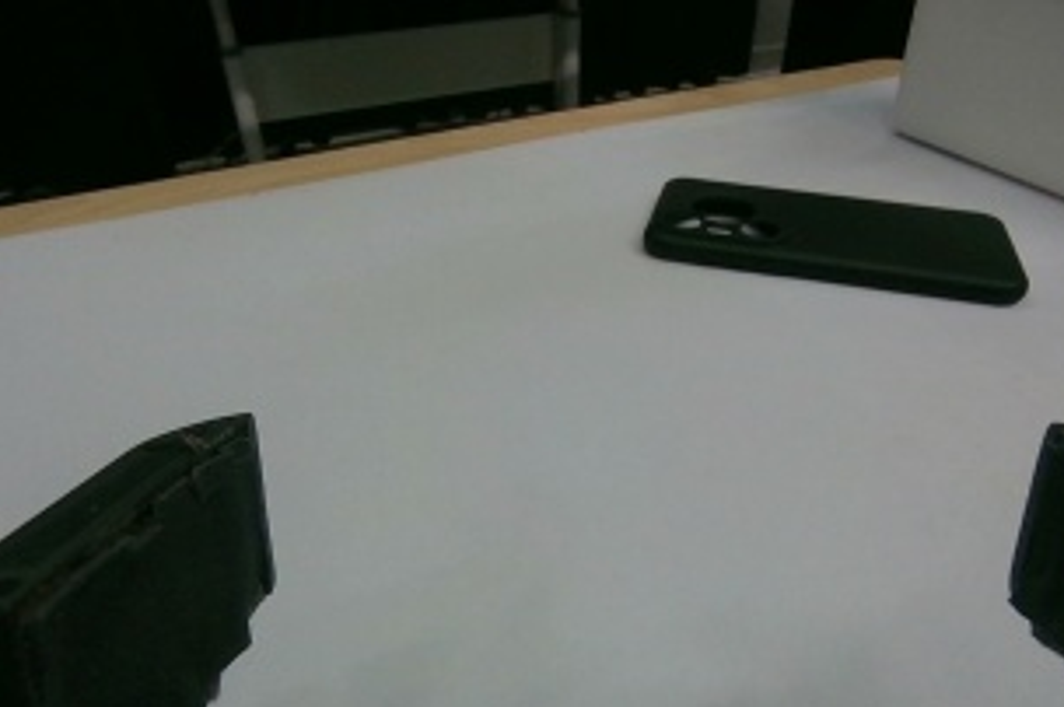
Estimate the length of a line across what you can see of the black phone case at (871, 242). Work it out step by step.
Actual size ≈ 16.1 cm
Edges: (654, 213), (1019, 263)
Size in the image = √((1019 − 654)² + (263 − 213)²) = 368 px
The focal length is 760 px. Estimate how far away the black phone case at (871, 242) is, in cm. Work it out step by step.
Distance = focal length × actual size ÷ size in the image = 760 × 16.1 ÷ 368 = 33.3 cm
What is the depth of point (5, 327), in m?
0.29
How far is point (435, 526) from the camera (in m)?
0.22
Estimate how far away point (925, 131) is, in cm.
45.5
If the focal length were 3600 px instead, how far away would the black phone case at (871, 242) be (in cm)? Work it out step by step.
Distance = focal length × actual size ÷ size in the image = 3600 × 16.1 ÷ 368 = 157.5 cm
